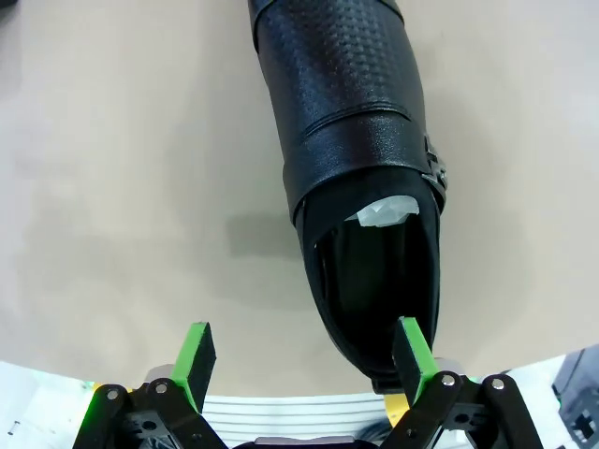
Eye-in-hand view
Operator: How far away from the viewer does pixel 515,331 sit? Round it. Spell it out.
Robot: Twenty-seven centimetres
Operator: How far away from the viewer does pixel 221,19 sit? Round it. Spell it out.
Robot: Eighteen centimetres
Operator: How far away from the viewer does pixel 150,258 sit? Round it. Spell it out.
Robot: Twenty-five centimetres
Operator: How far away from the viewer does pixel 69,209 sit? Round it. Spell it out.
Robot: Twenty-four centimetres
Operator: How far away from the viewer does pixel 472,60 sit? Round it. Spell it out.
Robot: Eighteen centimetres
